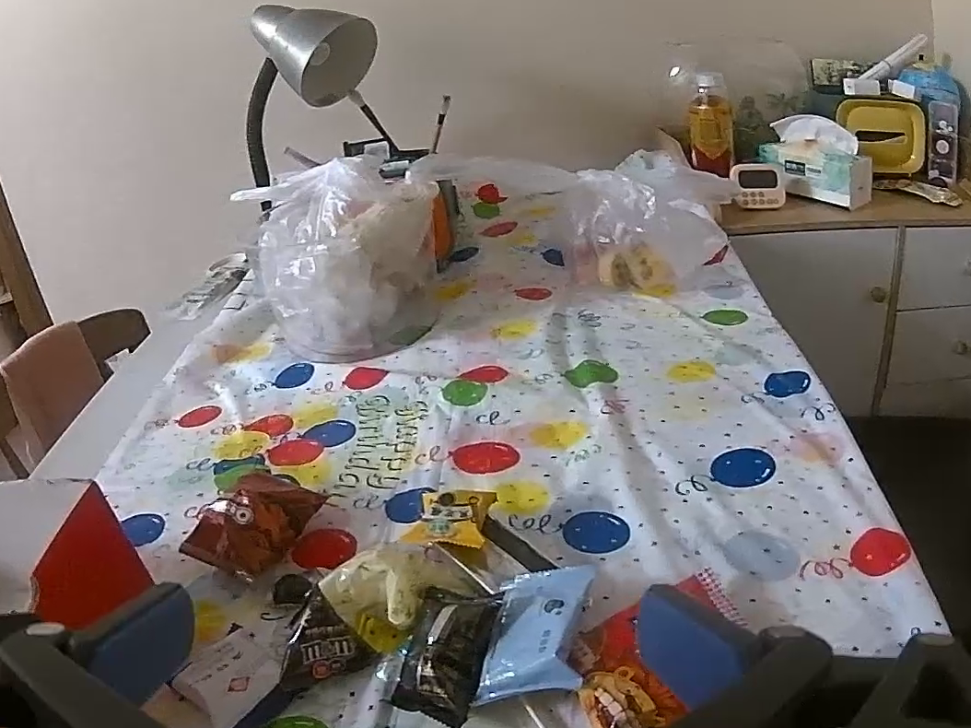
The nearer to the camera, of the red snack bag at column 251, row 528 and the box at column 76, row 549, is the box.
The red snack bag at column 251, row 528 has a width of 6 centimetres.
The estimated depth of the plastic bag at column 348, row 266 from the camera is 67 centimetres.
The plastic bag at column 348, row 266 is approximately 19 centimetres in width.
